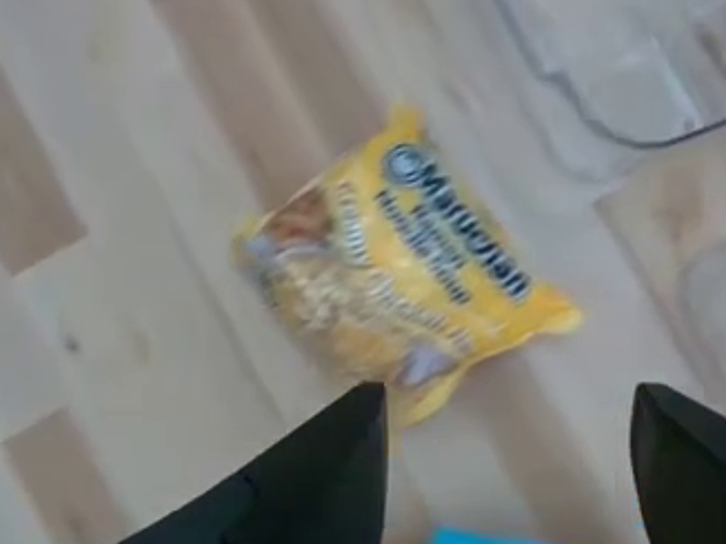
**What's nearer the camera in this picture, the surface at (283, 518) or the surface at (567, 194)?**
Closer: the surface at (283, 518)

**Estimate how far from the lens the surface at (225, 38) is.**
I'd estimate 40.8 centimetres.

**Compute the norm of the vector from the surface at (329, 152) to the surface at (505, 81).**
My estimate is 10.3 centimetres.

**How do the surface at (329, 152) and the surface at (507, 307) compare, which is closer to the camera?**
The surface at (507, 307).

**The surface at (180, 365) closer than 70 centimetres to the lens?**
yes

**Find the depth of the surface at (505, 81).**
It's about 39.0 centimetres away.

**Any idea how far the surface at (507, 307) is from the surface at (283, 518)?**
The distance is about 28.4 centimetres.

